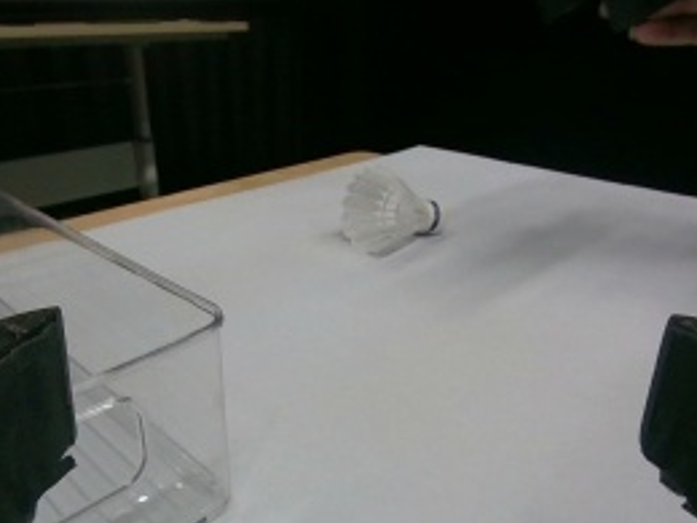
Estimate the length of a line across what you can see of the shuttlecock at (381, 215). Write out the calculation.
Actual size ≈ 5.9 cm
Opposite edges: (348, 191), (411, 237)
Size in pixels = sqrt((411 - 348)^2 + (237 - 191)^2) = 78 px
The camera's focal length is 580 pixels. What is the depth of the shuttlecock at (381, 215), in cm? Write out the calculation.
Distance = focal length * actual size / size in pixels = 580 * 5.9 / 78 = 43.9 cm
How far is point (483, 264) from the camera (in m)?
0.414
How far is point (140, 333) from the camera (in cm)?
22.2
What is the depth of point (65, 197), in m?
1.838
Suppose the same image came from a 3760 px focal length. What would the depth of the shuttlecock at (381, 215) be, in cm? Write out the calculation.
Distance = focal length * actual size / size in pixels = 3760 * 5.9 / 78 = 284.4 cm
